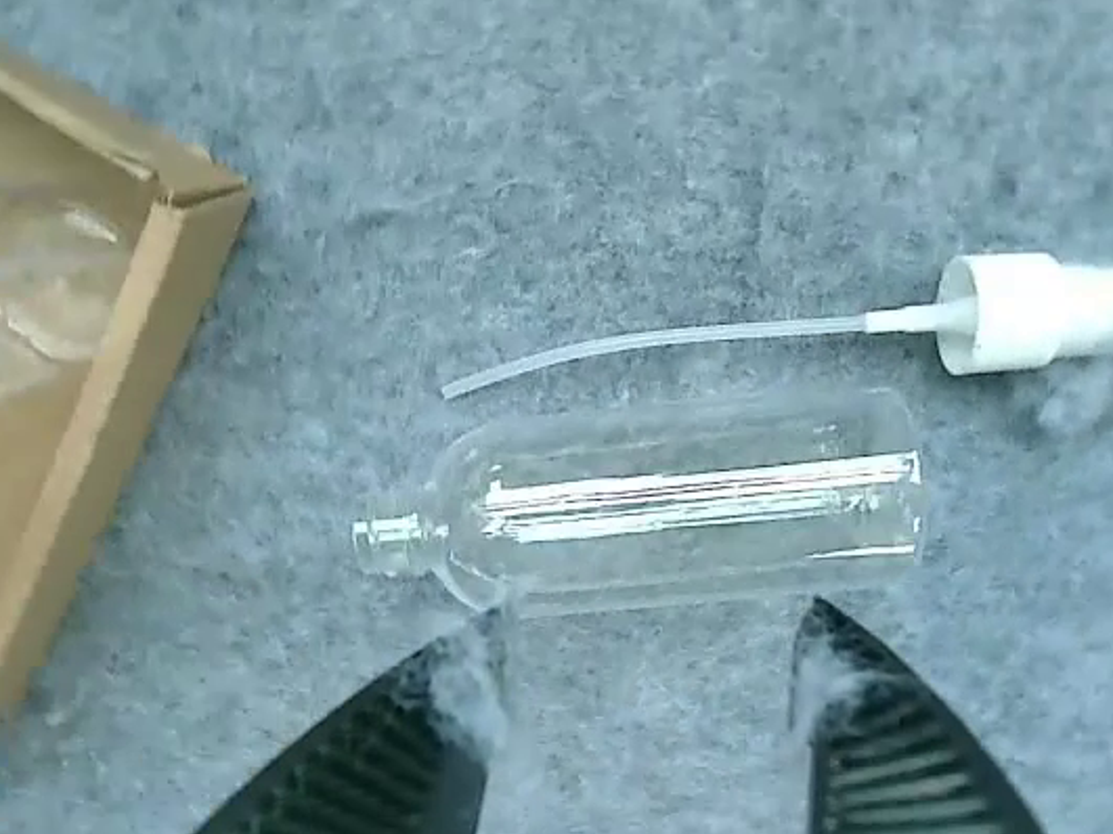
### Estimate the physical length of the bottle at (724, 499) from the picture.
5.1 inches

